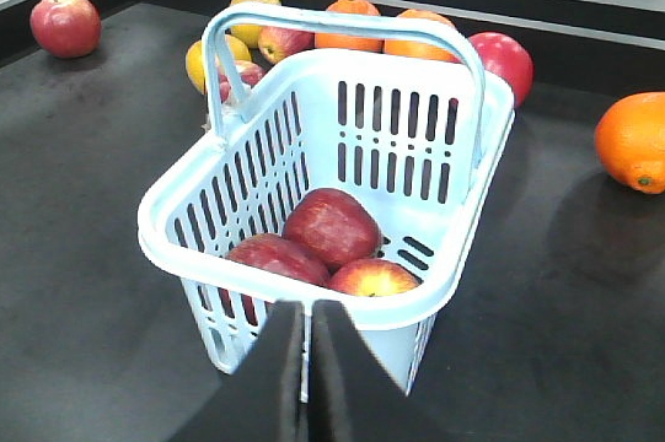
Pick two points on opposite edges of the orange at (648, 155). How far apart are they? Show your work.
True size ≈ 9.6 cm
Endpoints: (648, 92), (648, 193)
Size in pixels = 193 - 92 = 101 px
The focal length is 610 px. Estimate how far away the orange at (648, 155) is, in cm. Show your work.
Distance from the camera = focal length · true size / size in pixels = 610 · 9.6 / 101 = 58.0 cm
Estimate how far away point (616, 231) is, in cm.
56.1
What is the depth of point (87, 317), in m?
0.516
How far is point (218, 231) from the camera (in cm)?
45.8
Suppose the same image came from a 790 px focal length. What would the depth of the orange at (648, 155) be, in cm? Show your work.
Distance from the camera = focal length · true size / size in pixels = 790 · 9.6 / 101 = 75.1 cm
